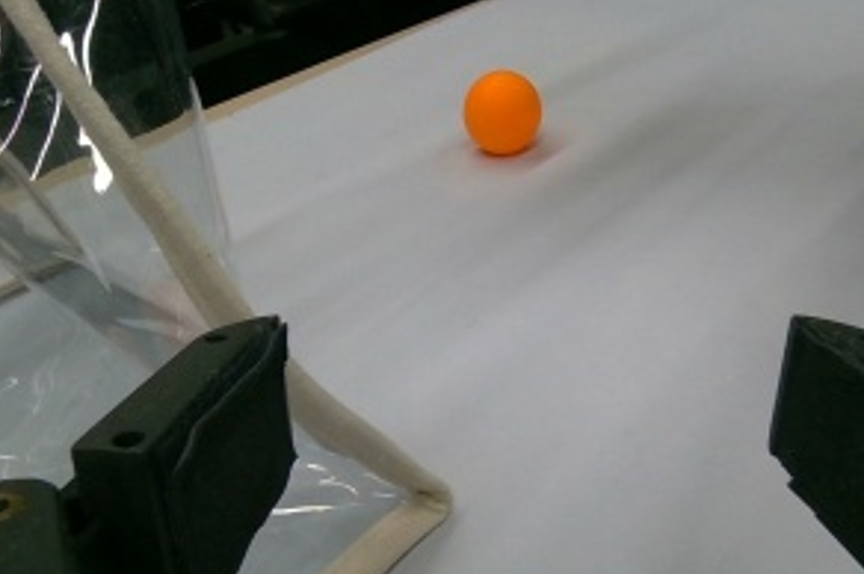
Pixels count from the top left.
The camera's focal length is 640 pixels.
Input: The table ball: how wide in centimetres?
Output: 4.0
Input: Please report the distance between the lens and the table ball. Report lengths in centimetres.
Output: 31.4
